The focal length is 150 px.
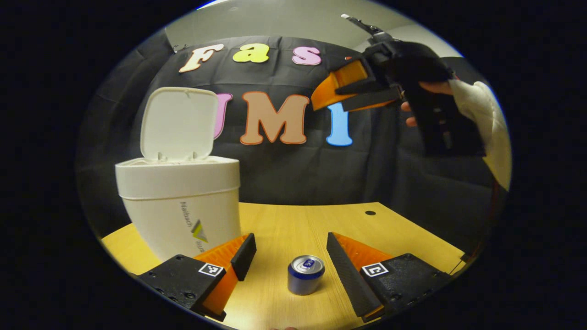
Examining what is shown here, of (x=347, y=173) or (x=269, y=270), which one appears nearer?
(x=269, y=270)

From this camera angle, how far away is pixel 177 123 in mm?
243

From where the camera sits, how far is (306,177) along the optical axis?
75.2 centimetres

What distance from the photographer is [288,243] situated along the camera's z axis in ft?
1.22

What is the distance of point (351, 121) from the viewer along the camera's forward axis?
73.4 centimetres

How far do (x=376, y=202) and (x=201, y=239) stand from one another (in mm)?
840

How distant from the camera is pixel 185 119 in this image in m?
0.25

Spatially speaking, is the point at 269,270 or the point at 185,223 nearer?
the point at 185,223

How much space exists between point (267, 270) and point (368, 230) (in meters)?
0.38

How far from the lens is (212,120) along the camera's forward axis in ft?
1.00

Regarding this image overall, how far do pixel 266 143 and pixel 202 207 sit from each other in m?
0.57

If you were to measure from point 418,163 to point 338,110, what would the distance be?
1.876 ft

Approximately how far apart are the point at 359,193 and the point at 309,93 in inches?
28.48

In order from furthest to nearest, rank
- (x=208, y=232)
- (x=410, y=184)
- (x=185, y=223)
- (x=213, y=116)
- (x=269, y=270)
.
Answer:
(x=410, y=184), (x=213, y=116), (x=269, y=270), (x=208, y=232), (x=185, y=223)

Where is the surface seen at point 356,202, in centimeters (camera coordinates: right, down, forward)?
(39.2, 25.6, 81.8)

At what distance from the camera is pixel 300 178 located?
74.9cm

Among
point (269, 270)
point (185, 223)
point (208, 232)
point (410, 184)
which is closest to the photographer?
point (185, 223)

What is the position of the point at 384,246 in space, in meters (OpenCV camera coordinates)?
(0.279, 0.278, 0.311)

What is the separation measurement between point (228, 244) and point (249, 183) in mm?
625

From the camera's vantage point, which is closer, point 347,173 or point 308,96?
point 308,96

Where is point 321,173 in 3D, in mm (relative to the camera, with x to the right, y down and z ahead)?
(150, 45, 762)

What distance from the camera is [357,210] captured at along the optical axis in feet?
2.02

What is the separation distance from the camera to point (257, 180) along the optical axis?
71.4 cm
